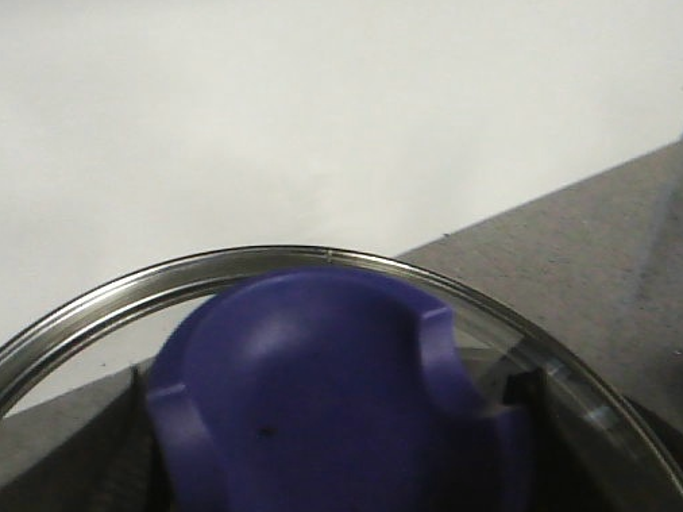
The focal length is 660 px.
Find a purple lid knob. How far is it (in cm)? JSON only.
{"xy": [335, 447], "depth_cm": 11.0}
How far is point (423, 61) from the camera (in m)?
0.45
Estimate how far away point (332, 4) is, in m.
0.39
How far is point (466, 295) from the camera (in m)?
0.20
